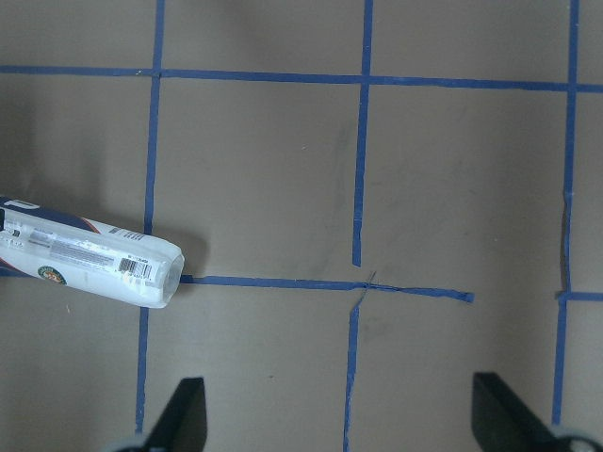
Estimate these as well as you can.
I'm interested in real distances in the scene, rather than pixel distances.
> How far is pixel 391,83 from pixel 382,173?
The distance is about 0.104 m.
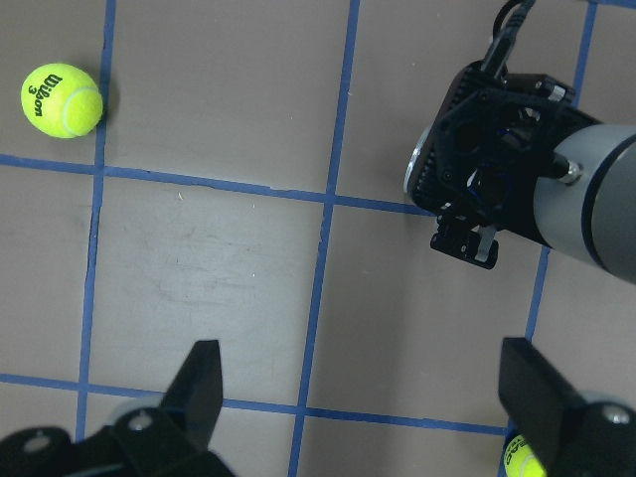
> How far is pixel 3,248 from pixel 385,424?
The distance is about 0.447 m.
